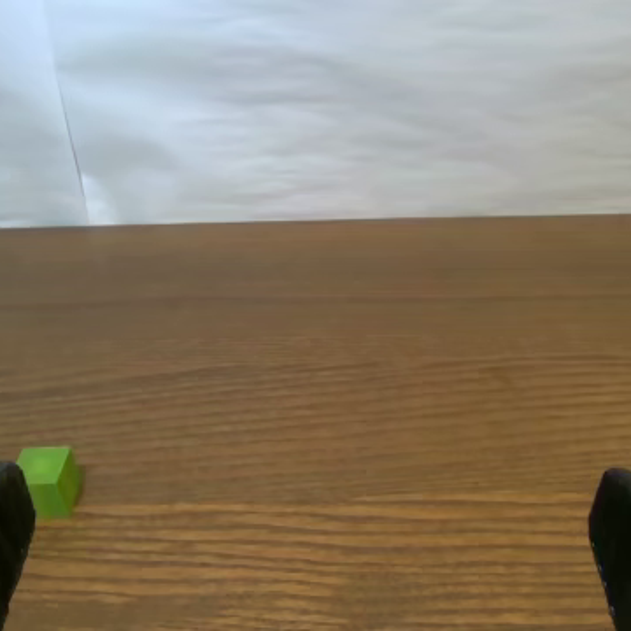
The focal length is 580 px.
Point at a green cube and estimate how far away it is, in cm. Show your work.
Position in the image: (48, 463)
Endpoints: (41, 446), (66, 516)
Span in pixels = √((66 - 41)² + (516 - 446)²) = 74 px
Physical span ≈ 4.0 cm
Depth = focal length × physical span / span in pixels = 580 × 4.0 / 74 = 31.4 cm
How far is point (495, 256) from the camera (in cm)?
56.0
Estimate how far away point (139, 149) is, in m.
0.595
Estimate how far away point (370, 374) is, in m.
0.404
